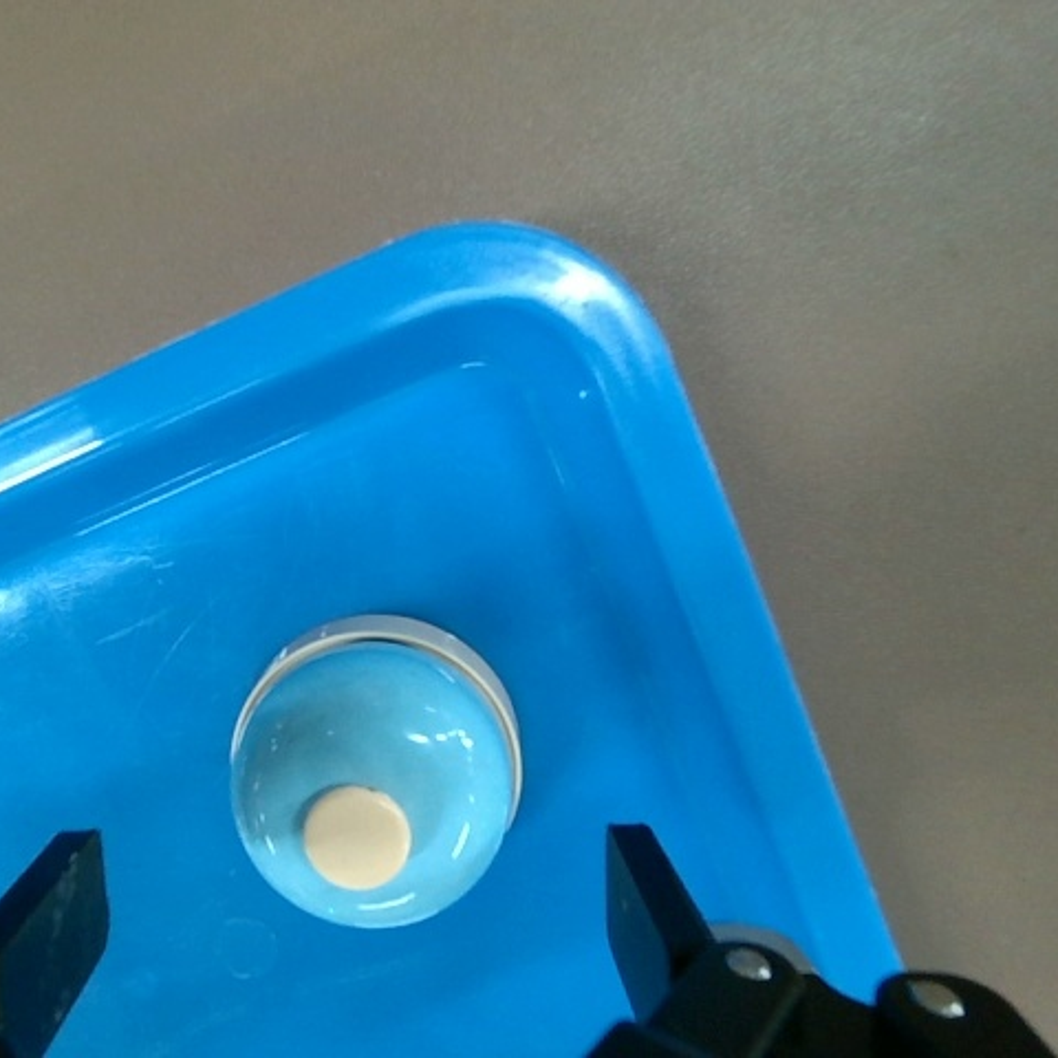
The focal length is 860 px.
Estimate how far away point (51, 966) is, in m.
0.13
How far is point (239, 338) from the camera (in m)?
0.16
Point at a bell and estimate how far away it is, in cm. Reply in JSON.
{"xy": [378, 801], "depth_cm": 15.7}
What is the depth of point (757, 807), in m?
0.17
